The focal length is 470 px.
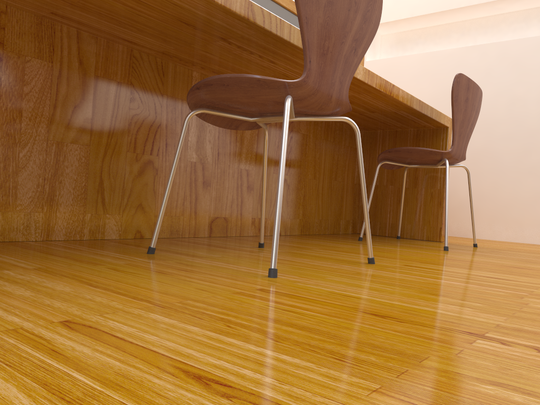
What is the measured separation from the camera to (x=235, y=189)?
69.0 inches

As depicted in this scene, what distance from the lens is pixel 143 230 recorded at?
143 centimetres

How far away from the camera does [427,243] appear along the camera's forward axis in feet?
6.96

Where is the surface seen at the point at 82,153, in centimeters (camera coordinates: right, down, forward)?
(-51, -13, 126)

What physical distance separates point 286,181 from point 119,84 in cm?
87

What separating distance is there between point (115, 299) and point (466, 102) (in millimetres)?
1697

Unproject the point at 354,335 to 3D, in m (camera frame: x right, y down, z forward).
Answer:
(0.09, 0.14, 0.50)

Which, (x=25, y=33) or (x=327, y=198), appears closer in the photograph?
(x=25, y=33)

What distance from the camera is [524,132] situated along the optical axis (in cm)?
274

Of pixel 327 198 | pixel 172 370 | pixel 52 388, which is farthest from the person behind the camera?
pixel 327 198

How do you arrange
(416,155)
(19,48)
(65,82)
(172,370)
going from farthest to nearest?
(416,155) > (65,82) > (19,48) > (172,370)

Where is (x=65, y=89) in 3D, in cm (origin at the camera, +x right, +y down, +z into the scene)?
(-53, -29, 122)

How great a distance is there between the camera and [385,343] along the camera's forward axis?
48 centimetres

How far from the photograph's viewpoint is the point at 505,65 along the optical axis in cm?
282

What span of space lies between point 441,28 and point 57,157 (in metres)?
2.94

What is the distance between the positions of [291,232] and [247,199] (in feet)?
1.12

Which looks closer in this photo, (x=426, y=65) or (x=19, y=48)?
(x=19, y=48)

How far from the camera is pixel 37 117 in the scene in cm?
117

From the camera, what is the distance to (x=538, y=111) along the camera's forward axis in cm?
270

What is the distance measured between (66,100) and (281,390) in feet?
3.63

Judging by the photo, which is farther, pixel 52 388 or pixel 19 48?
pixel 19 48

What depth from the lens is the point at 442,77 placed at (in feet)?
10.0

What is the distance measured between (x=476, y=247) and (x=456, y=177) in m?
1.00
